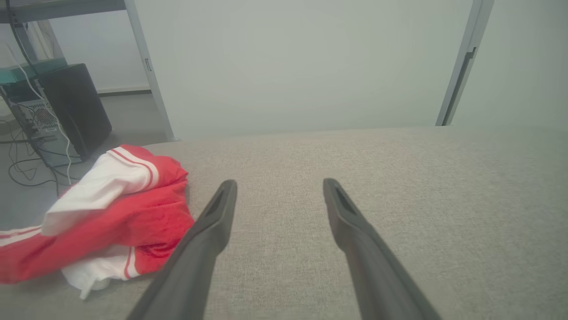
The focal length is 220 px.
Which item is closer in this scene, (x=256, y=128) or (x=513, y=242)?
(x=513, y=242)

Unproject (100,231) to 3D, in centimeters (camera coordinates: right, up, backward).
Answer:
(-15.2, -5.0, -17.3)

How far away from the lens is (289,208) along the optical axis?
25.2cm

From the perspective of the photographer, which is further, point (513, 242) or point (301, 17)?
point (301, 17)

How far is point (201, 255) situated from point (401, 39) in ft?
2.501

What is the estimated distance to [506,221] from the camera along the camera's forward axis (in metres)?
0.229

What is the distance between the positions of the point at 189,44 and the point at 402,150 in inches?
24.31

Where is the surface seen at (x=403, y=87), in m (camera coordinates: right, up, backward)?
(0.375, 0.265, -0.683)

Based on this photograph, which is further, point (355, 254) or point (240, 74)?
point (240, 74)

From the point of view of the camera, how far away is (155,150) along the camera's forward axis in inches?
15.98

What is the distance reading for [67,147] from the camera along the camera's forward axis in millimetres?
993

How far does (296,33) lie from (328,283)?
63.0cm

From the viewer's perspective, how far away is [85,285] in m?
0.177

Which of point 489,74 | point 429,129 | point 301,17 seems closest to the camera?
point 429,129

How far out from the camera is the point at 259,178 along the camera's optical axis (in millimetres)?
304

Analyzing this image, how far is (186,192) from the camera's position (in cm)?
28.6

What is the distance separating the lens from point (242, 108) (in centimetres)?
71.0

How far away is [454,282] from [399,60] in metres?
0.657

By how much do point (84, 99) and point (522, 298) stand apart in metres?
1.609

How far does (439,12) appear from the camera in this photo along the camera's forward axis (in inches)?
22.40

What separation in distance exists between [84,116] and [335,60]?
1275 millimetres

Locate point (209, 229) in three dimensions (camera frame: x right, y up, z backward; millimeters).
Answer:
(-25, -20, -73)

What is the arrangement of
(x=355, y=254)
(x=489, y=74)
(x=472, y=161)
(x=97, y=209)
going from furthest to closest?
(x=489, y=74) > (x=472, y=161) > (x=97, y=209) > (x=355, y=254)
